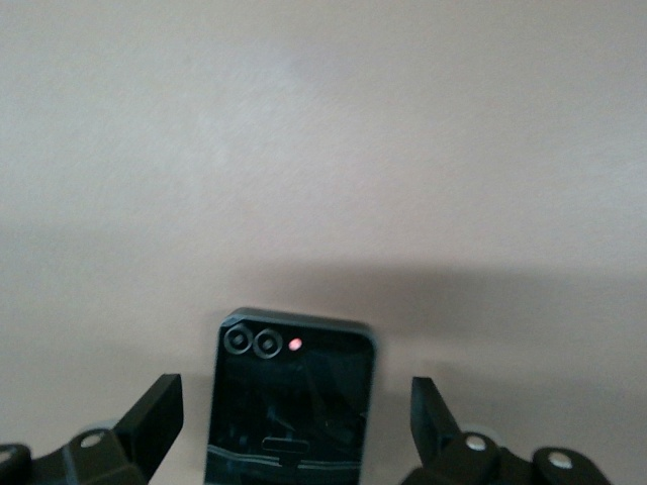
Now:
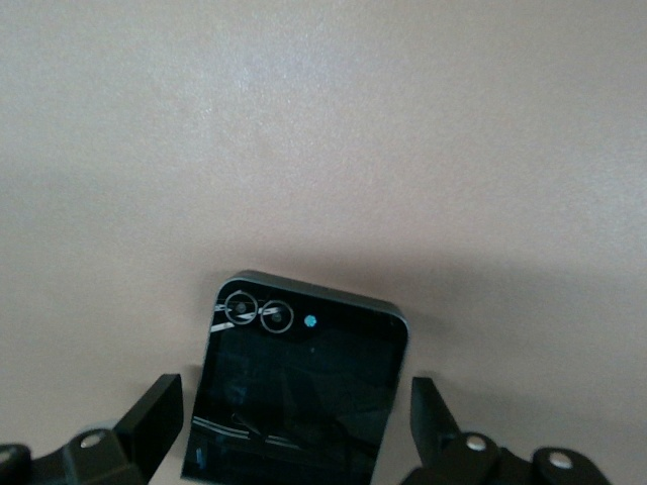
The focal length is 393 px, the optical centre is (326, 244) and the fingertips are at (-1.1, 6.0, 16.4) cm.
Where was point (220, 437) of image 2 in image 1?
[230, 461]
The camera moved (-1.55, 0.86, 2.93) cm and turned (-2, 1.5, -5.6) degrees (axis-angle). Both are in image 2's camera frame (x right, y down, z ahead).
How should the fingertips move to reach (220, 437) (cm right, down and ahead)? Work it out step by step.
Match in image 1: (230, 461)
Lens distortion: small, but there's too little parallax to triangulate reliably
Depth by eye ≈ 14.4 cm
Right of the camera = (x − centre x) × depth / focal length = (220 − 326) × 14.4 / 393 = -3.9 cm
Down from the camera = (y − centre y) × depth / focal length = (437 − 244) × 14.4 / 393 = 7.1 cm
Offset = (right, down, depth) − fingertips = (-3.9, 7.1, 14.4) − (-1.1, 6.0, 16.4) = (-2.8, 1.1, -2.0) cm
Between the fingers? maybe
